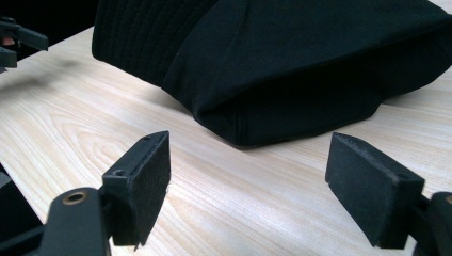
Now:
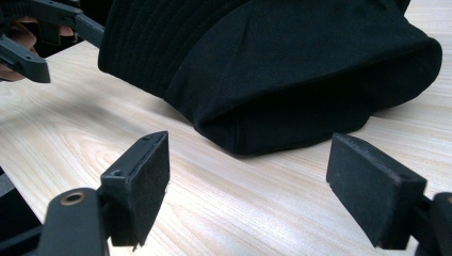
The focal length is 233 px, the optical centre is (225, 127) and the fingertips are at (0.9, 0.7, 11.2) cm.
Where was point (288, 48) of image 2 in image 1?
[293, 29]
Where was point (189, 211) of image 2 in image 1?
[189, 205]
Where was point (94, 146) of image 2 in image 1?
[92, 138]
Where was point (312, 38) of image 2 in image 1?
[320, 19]
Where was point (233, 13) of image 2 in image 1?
out of view
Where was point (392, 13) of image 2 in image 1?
out of view
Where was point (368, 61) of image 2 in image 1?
[381, 42]
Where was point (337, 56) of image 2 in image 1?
[347, 37]
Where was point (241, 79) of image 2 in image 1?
[242, 64]
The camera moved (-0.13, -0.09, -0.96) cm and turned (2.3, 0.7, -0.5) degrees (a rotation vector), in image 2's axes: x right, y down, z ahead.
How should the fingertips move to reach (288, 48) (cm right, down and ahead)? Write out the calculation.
In image 1: (293, 29)
Lens distortion: small
Corrected for the turn = (293, 29) rotated by (-2.3, -0.7, 0.5) degrees = (290, 41)
Shift in y = 41 - 48 = -7 px, too small to triangulate
Estimated depth ≈ 14.6 cm
Right of the camera = (x - centre x) * depth / focal length = (288 - 225) * 14.6 / 233 = 3.9 cm
Down from the camera = (y - centre y) * depth / focal length = (48 - 127) * 14.6 / 233 = -5.0 cm
From the fingertips = (right, down, depth) - fingertips = (3.9, -5.0, 14.6) - (0.9, 0.7, 11.2) = (3.0, -5.7, 3.4) cm
Would closing now pinch that exact spot? no
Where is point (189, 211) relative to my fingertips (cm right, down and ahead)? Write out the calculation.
In image 1: (189, 205)
Lens distortion: small
Corrected for the turn = (189, 205) rotated by (-2.3, -0.7, 0.5) degrees = (185, 215)
Shift in x = 185 - 189 = -4 px, too small to triangulate
Estimated depth ≈ 16.6 cm
Right of the camera = (x - centre x) * depth / focal length = (189 - 225) * 16.6 / 233 = -2.6 cm
Down from the camera = (y - centre y) * depth / focal length = (211 - 127) * 16.6 / 233 = 6.0 cm
From the fingertips = (right, down, depth) - fingertips = (-2.6, 6.0, 16.6) - (0.9, 0.7, 11.2) = (-3.5, 5.3, 5.4) cm
Would closing now pinch that exact spot? no
